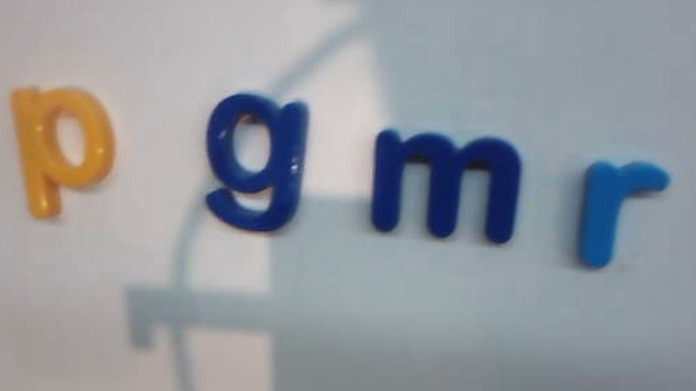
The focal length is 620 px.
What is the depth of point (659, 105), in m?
0.13
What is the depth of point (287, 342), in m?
0.17
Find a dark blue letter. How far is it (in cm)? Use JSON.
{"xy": [285, 122], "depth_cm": 14.3}
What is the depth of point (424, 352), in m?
0.16
